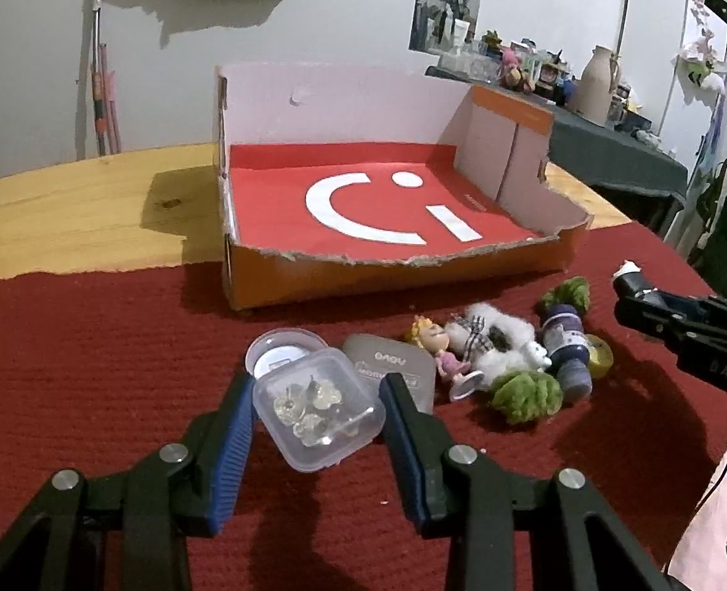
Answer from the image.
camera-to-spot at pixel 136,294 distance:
20 centimetres
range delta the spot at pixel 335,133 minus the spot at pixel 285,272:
17 centimetres
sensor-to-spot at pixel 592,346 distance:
21 centimetres
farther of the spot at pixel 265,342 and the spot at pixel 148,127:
The spot at pixel 148,127
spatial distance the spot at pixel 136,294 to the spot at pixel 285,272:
10 centimetres
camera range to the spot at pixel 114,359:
17 centimetres
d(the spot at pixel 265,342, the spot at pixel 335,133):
26 centimetres
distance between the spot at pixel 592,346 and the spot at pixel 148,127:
141 centimetres
